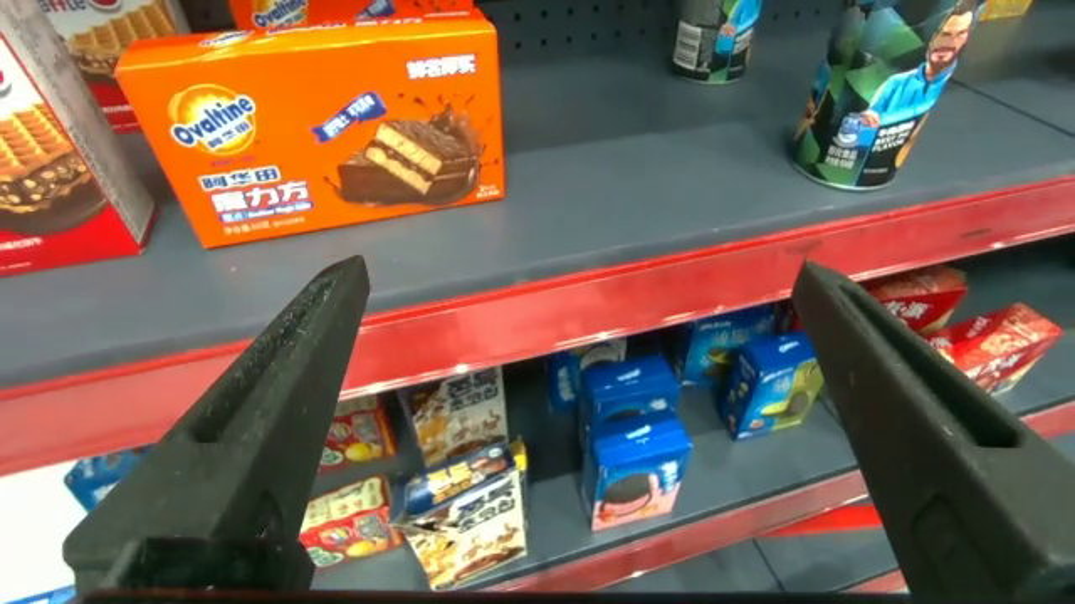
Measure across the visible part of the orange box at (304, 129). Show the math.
True size ≈ 16.9 cm
Edges: (151, 147), (499, 108)
Size in the image = √((499 - 151)² + (147 - 108)²) = 350 px
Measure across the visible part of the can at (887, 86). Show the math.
True size ≈ 6.9 cm
Edges: (826, 58), (933, 107)
Size in the image = √((933 - 826)² + (107 - 58)²) = 118 px
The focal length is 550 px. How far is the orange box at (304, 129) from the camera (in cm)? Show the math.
Depth = focal length × true size / size in the image = 550 × 16.9 / 350 = 26.6 cm
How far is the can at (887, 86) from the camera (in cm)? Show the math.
Depth = focal length × true size / size in the image = 550 × 6.9 / 118 = 32.2 cm
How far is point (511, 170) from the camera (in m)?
0.367
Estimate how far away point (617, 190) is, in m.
0.349
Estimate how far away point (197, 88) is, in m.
0.246
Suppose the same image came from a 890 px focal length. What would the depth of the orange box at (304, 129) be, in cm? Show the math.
Depth = focal length × true size / size in the image = 890 × 16.9 / 350 = 43.0 cm
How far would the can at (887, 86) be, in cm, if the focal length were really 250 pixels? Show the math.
Depth = focal length × true size / size in the image = 250 × 6.9 / 118 = 14.6 cm
